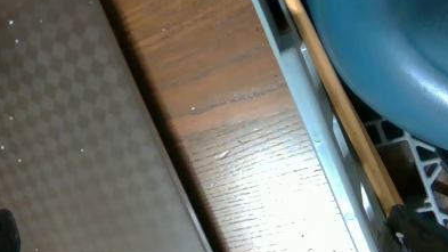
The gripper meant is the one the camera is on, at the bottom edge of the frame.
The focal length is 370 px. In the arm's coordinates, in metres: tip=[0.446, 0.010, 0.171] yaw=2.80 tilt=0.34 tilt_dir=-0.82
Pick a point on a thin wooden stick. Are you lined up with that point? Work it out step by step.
Thin wooden stick: pixel (373, 164)
Where the gripper would land: (272, 88)
Offset right in the picture ~ 0.060 m
Offset up in the picture ~ -0.022 m
Picture right, in the arm's axes = (cos(yaw), sin(yaw)) = (cos(2.80), sin(2.80)) = (-0.942, 0.335)
Picture up, in the arm's axes = (-sin(yaw), cos(yaw)) = (-0.335, -0.942)
Move = offset right * picture right + offset up * picture up = 0.060 * (-0.942, 0.335) + (-0.022) * (-0.335, -0.942) = (-0.049, 0.041) m
Goal = tip + move = (0.446, 0.010) + (-0.049, 0.041) = (0.397, 0.051) m
Distance to move = sqrt((-0.049)**2 + 0.041**2) = 0.064 m
Lined up (within 0.02 m)? 0.064 >= 0.02, so no
